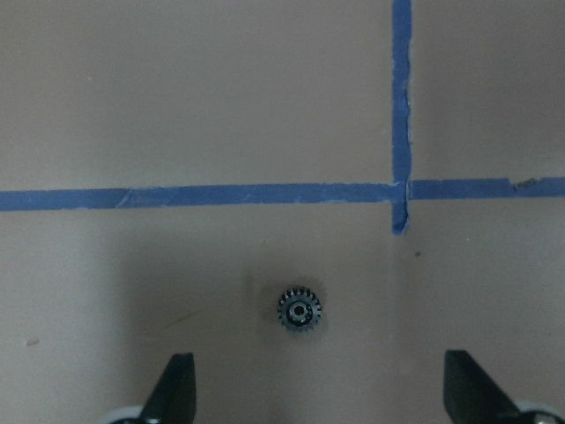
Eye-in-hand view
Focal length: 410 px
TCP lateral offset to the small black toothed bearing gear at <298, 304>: Left: 0.6 cm.
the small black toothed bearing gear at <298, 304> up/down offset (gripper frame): Up: 0.6 cm.
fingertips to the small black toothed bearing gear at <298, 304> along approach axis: 4.8 cm.
